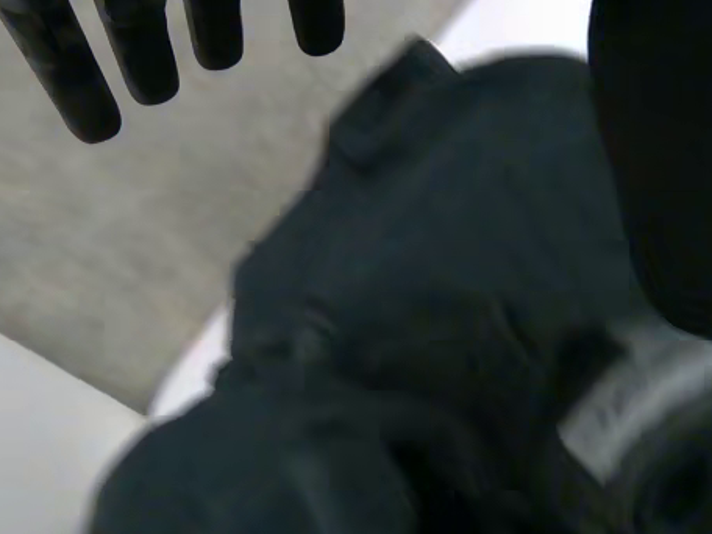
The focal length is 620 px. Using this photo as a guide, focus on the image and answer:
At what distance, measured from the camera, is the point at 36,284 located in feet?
1.625

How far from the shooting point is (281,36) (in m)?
0.519

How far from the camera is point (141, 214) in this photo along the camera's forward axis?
512mm

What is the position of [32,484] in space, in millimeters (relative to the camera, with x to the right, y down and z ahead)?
(-221, 149, 406)

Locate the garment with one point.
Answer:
(455, 361)

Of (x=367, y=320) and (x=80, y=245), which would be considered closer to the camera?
(x=367, y=320)

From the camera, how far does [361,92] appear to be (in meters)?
0.450

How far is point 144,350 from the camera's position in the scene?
541 mm

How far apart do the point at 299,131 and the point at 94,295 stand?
227 millimetres

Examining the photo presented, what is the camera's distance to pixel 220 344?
526 mm

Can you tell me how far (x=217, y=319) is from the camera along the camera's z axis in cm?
55.4

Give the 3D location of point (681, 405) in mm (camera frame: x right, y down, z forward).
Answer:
(65, 28, 124)

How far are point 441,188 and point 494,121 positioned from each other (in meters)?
0.047

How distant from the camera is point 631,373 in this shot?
13.2 centimetres

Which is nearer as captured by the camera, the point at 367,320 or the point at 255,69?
the point at 367,320

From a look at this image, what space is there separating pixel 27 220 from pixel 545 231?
41.2cm

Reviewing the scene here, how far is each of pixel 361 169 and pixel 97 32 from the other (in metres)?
0.232

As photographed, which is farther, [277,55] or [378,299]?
[277,55]
